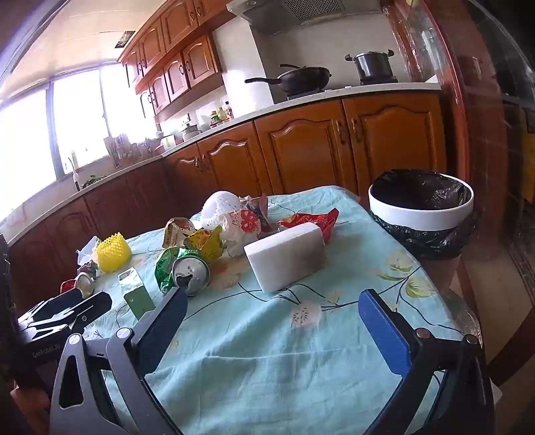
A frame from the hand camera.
[INFO] closer one (the white foam block at (285, 257), the red wrapper at (326, 222)): The white foam block.
[INFO] the white foam block at (285, 257)_width: 53 mm.
[INFO] the white foam block at (285, 257) longest visible dimension: 78 mm.
